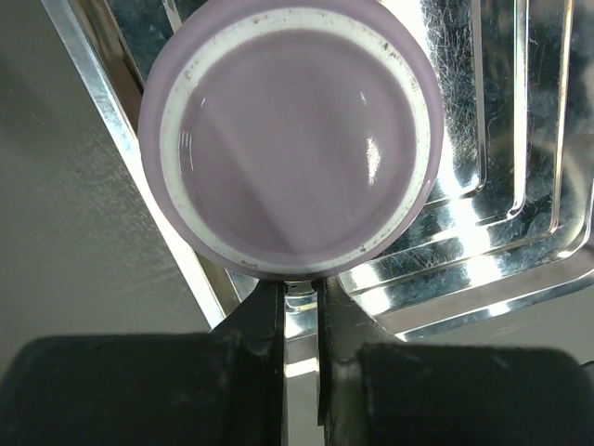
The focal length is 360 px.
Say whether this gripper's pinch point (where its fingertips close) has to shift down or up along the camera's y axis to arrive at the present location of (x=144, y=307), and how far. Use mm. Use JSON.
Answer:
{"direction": "down", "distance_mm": 30}

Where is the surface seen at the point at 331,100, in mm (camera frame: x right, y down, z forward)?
(7, -30, 90)

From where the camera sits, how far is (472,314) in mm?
235

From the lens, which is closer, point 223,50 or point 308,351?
point 223,50

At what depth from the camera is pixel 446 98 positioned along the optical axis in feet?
0.58

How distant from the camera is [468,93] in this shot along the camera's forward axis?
0.18 meters

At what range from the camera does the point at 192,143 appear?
9.0 cm

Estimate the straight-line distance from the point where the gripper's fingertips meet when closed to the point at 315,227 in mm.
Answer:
50

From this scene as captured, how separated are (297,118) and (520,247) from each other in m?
0.20

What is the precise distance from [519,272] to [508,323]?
0.144ft

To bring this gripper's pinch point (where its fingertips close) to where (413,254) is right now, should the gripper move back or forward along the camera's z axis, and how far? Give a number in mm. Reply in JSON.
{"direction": "forward", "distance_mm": 67}

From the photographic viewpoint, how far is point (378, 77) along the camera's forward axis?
0.286 ft

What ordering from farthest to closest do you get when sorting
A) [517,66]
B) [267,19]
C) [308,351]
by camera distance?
[308,351] > [517,66] > [267,19]

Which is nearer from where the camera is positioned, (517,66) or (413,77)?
(413,77)

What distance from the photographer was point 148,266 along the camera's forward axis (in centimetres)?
20.0

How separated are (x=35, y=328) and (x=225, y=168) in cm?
19.3

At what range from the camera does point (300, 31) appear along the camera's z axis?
0.08 metres

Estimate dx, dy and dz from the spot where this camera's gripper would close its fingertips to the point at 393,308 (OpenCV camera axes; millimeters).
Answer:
(58, 36, 86)

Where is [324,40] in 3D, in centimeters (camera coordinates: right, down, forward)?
(0.5, -4.2, 8.3)

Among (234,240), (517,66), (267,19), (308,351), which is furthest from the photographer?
(308,351)

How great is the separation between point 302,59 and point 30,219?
0.559ft

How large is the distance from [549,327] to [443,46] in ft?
0.71

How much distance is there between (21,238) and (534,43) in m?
0.27

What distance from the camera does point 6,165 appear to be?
0.17 metres

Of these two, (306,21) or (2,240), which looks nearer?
(306,21)

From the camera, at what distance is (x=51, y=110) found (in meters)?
0.16

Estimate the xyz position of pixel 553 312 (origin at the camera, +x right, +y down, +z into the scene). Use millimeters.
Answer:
(179, 63, 254)
